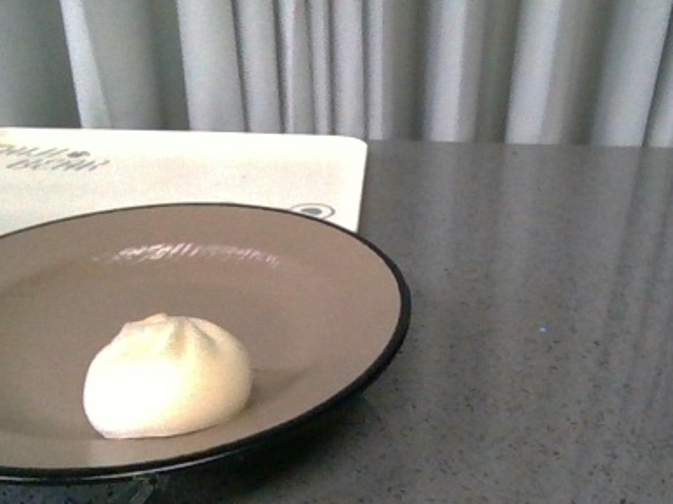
Q: Depth estimate for the small cream-white bun, please. I need it in meters. Digits only.
A: 0.225
Q: How broad is the small cream-white bun? I need it in meters. Digits only.
A: 0.056
